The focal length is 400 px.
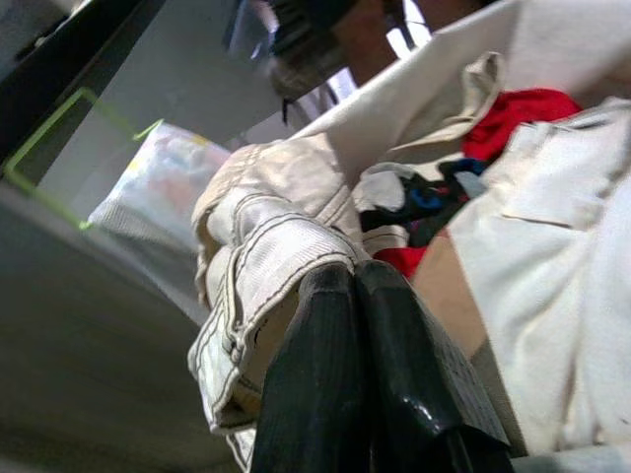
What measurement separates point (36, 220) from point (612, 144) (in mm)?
456

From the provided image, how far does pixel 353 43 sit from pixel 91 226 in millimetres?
736

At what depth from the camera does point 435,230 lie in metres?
0.310

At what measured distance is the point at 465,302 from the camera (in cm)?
22.2

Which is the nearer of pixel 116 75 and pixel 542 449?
pixel 542 449

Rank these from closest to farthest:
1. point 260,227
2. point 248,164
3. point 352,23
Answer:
1. point 260,227
2. point 248,164
3. point 352,23

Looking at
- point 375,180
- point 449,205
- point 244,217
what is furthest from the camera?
point 375,180

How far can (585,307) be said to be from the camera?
0.169 m

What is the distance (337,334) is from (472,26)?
371 mm

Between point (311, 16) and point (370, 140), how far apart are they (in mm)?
620

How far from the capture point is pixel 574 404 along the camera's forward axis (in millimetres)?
161

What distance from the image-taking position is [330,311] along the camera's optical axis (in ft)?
0.230

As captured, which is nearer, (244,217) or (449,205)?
(244,217)

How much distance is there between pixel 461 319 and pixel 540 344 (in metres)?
0.044

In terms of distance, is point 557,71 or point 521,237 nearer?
point 521,237

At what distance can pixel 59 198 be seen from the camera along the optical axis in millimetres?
400

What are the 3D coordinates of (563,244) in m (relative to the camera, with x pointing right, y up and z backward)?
(0.119, -0.005, -0.200)

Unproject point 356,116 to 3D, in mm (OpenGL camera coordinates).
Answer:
(31, 109, -369)

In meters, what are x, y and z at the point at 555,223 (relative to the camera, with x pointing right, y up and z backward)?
(0.122, 0.007, -0.211)

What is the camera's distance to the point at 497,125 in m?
0.357

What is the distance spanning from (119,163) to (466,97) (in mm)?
401

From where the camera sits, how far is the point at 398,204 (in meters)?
0.356

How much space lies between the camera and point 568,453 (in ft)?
0.489
